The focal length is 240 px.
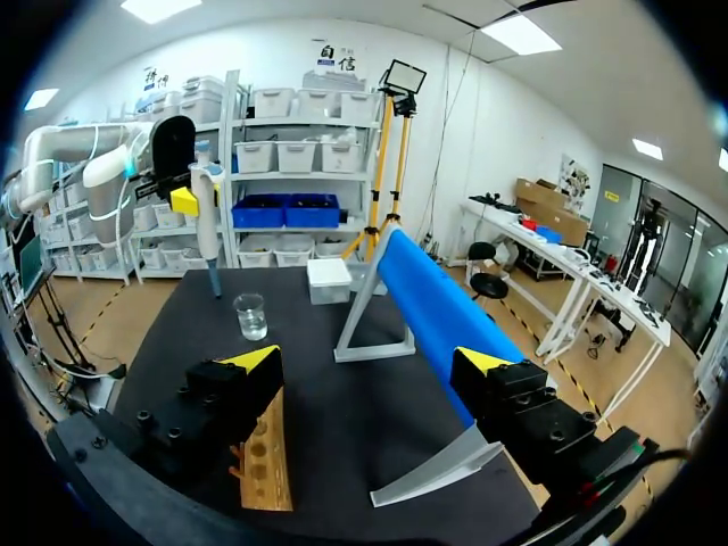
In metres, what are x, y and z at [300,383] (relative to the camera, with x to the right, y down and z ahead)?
(-0.122, 0.211, 0.380)

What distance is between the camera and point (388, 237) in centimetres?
34.3

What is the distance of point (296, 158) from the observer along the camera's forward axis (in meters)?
1.524

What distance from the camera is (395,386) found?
398mm

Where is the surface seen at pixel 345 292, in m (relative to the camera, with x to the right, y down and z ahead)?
(-0.061, 0.069, 0.608)

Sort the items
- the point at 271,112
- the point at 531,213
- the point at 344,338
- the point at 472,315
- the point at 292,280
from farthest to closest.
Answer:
1. the point at 531,213
2. the point at 271,112
3. the point at 292,280
4. the point at 344,338
5. the point at 472,315

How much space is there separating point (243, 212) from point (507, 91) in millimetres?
3334

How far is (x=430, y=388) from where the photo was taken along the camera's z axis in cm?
39.4

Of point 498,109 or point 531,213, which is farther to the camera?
point 531,213

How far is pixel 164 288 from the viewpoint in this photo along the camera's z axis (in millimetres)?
1651

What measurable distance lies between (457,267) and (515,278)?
81.2 centimetres

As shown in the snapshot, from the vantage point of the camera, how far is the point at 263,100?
4.242 feet

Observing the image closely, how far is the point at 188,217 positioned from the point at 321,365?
1896 millimetres

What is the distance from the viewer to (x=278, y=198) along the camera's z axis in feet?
6.867

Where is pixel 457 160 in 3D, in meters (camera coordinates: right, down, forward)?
(1.013, -1.196, 2.425)

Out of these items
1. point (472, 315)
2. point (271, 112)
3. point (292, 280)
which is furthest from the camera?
point (271, 112)

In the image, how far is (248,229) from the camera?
66.80 inches

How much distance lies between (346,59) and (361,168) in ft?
3.846

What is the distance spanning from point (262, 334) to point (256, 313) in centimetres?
6.1

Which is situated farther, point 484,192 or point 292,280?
point 484,192

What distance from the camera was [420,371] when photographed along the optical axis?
43.2cm

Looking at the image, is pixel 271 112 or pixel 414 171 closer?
pixel 271 112

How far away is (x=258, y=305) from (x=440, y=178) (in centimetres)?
250.6
